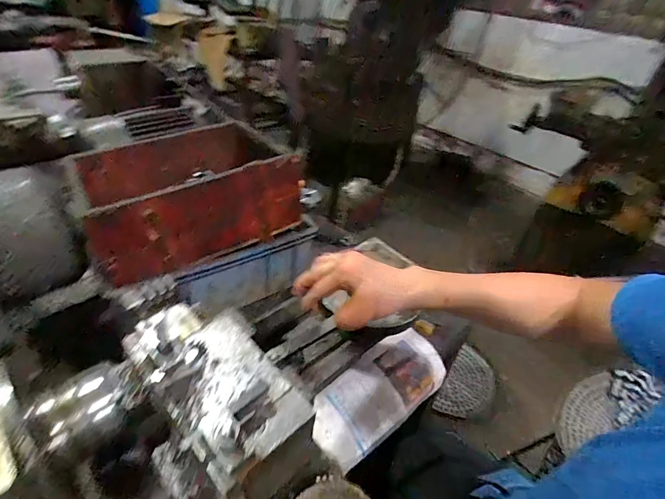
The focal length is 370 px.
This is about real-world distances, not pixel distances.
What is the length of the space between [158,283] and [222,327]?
14.9 cm

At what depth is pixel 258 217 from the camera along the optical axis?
2.207 feet

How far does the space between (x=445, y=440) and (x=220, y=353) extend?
15.69 inches

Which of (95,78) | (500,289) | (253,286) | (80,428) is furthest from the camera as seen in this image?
(95,78)

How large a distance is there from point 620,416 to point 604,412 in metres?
0.023

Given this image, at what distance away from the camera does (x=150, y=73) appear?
117.9 centimetres

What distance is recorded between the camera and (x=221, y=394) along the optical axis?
0.397 m

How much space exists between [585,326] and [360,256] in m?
0.248

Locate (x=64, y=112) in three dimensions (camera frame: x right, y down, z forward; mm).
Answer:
(-825, -421, 1131)

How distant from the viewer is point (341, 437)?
1.819 ft

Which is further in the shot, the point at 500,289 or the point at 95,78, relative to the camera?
the point at 95,78

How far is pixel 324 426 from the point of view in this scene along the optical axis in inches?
21.90

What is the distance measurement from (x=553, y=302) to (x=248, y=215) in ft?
1.584

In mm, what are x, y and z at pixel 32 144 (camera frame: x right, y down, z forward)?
(-822, -288, 1007)

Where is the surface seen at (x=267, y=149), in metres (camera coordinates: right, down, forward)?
(-0.146, -0.224, 0.829)

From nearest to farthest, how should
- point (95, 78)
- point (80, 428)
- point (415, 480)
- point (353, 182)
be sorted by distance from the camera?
1. point (80, 428)
2. point (415, 480)
3. point (95, 78)
4. point (353, 182)

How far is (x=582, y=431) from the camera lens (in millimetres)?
686

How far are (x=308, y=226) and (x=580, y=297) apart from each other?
51.6 cm

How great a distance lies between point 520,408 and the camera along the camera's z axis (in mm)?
1408

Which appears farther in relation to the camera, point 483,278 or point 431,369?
point 431,369

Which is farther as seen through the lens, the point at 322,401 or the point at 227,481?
the point at 322,401

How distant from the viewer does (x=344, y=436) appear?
0.557m

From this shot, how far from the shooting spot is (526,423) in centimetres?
133.5
